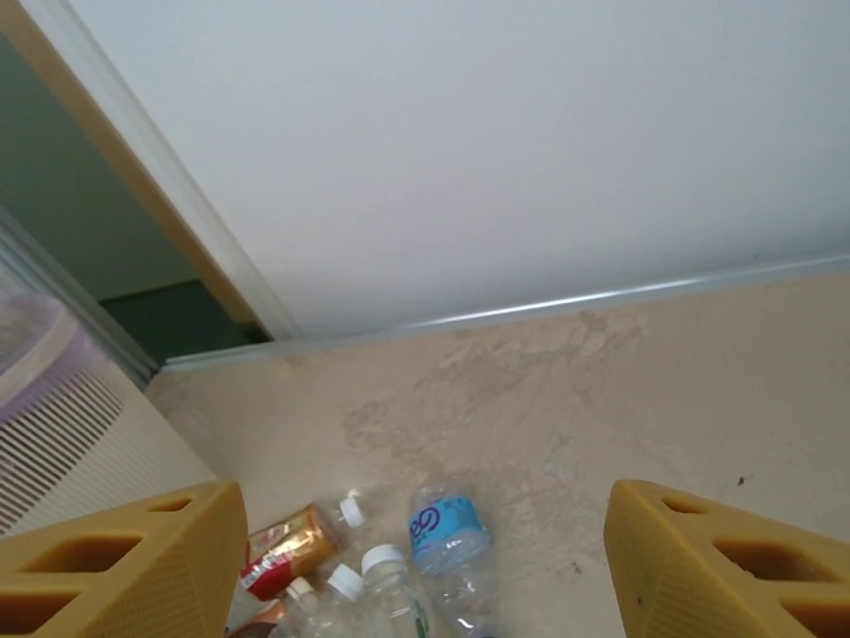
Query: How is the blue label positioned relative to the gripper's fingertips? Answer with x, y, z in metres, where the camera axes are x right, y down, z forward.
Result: (0.022, 0.149, 0.381)
